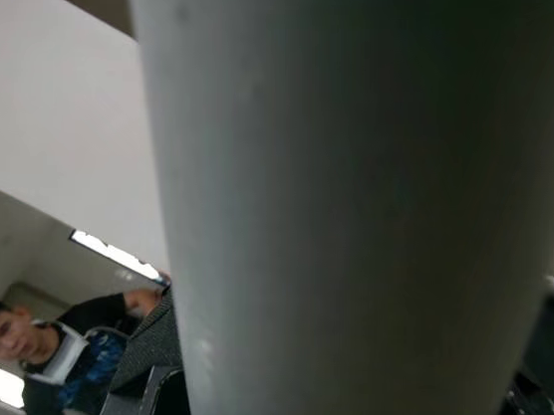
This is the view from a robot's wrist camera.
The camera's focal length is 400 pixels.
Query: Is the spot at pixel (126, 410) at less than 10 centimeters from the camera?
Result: yes
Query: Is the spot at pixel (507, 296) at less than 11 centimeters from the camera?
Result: yes
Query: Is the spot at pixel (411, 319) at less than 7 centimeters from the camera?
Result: yes
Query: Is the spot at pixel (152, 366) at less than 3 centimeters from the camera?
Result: no
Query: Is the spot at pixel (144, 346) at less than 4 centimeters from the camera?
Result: no
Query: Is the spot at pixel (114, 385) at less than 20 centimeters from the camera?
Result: yes
